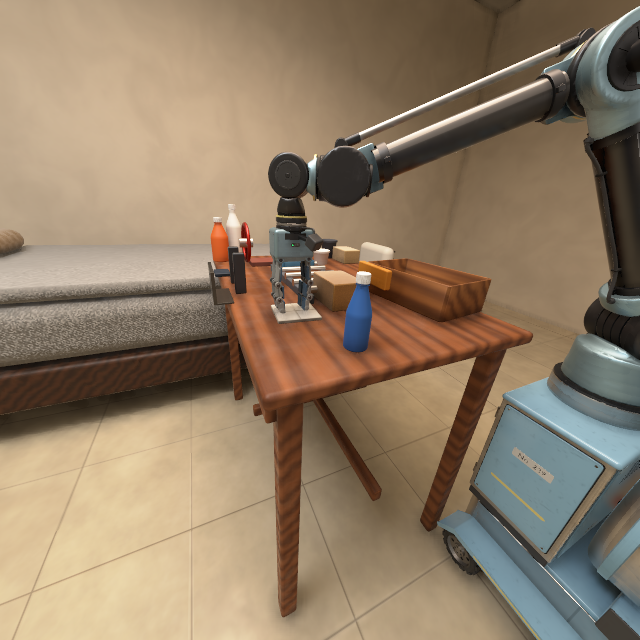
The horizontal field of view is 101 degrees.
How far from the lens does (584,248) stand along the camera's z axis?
2.414 metres

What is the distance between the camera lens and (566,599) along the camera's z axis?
1.991 feet

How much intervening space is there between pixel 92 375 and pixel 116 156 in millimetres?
1875

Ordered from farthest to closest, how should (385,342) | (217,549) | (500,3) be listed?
(500,3) > (217,549) > (385,342)

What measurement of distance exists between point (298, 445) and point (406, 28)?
3758mm

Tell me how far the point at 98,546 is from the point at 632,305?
5.068 feet

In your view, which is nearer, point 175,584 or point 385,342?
point 385,342

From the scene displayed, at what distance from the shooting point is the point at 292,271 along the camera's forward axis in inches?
35.12

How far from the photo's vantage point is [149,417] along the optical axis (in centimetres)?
130.5

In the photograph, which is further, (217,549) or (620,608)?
(217,549)

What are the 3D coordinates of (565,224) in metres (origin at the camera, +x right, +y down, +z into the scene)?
(2.373, -0.923, 2.517)

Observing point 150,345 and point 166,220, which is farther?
point 166,220

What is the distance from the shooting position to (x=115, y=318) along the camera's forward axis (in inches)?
42.70

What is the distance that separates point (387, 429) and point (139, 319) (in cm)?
126.4

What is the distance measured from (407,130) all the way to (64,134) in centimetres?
309.9

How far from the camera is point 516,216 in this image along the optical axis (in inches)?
113.83

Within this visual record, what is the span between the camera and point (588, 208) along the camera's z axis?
235.7 centimetres

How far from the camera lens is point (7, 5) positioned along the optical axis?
1.581m

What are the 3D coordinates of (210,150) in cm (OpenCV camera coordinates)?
(-95.0, -147.0, 225.8)

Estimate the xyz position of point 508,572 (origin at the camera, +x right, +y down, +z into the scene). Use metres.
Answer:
(0.501, 0.671, 0.692)

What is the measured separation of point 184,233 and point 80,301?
1578 millimetres

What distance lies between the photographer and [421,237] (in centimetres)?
357.4

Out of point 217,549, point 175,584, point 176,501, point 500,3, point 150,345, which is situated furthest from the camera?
point 500,3
